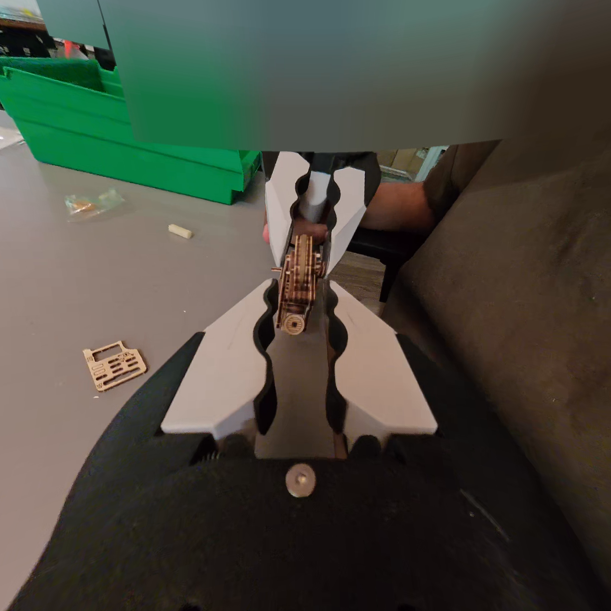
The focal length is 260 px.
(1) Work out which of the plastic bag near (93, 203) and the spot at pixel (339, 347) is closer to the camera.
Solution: the spot at pixel (339, 347)
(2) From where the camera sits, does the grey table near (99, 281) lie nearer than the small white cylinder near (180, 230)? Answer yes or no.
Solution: yes
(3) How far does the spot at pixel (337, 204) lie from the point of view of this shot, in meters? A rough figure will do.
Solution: 0.18 meters
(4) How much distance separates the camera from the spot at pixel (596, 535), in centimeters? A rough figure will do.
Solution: 10 centimeters
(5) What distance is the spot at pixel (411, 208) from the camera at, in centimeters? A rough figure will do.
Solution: 33 centimeters
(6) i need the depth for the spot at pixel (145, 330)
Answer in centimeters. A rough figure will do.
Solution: 20 centimeters
